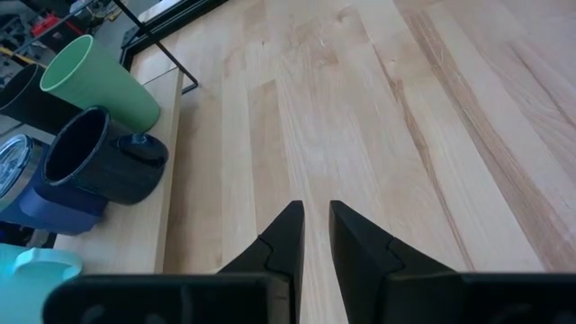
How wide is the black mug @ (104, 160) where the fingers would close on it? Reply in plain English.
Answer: I'd say 8.0 centimetres.
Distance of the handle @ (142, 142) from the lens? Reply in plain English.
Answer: Somewhere near 31.0 centimetres.
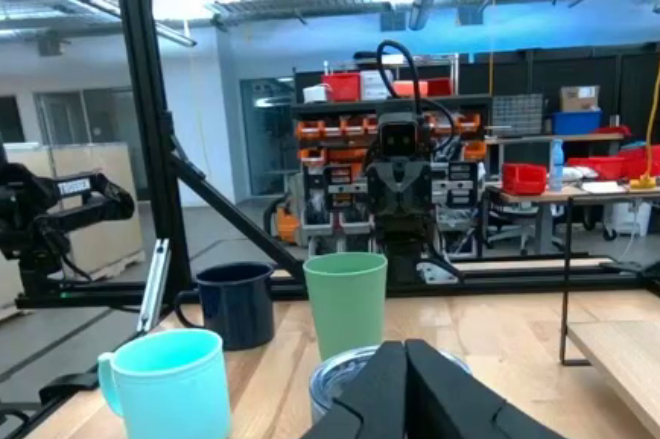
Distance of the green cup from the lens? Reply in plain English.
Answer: Somewhere near 46.6 centimetres.
